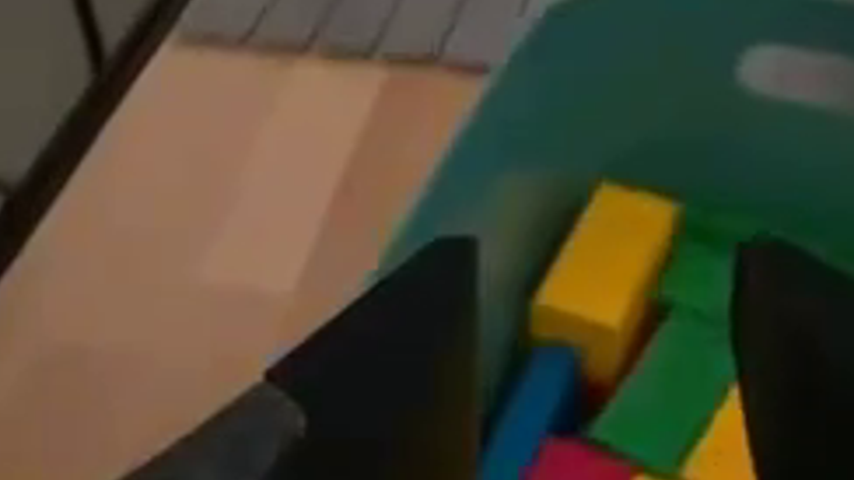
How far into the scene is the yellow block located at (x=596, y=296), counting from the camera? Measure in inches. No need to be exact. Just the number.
15
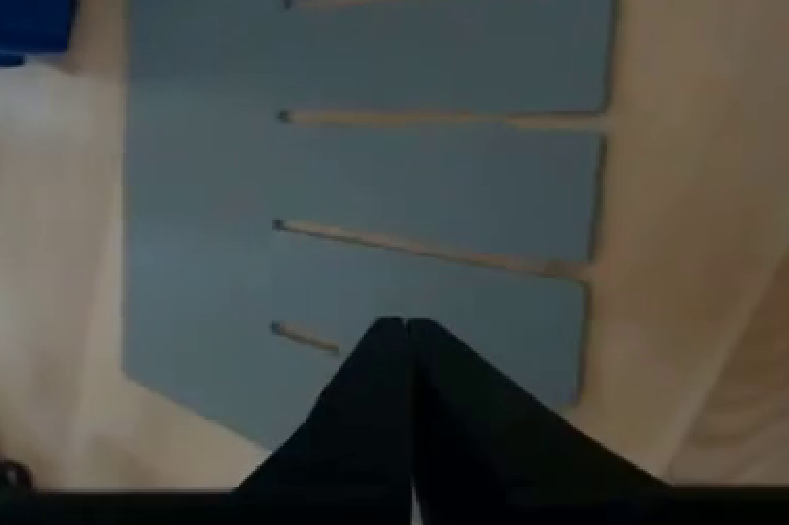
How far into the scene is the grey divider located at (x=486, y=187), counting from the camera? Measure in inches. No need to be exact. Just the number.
6
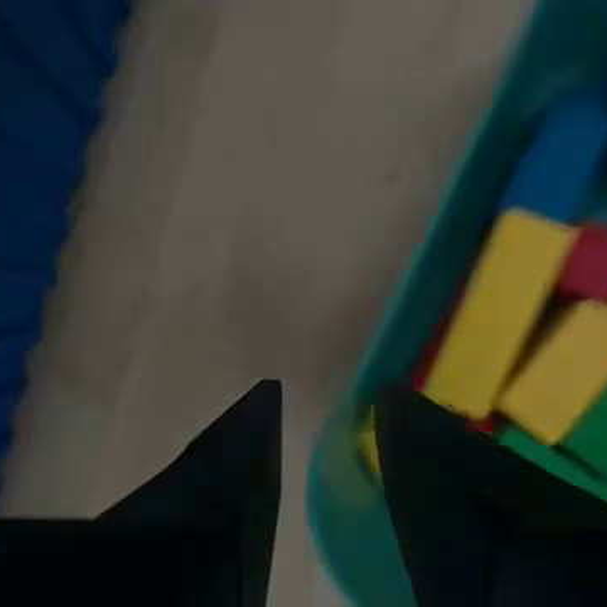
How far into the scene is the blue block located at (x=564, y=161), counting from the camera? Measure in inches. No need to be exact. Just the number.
9
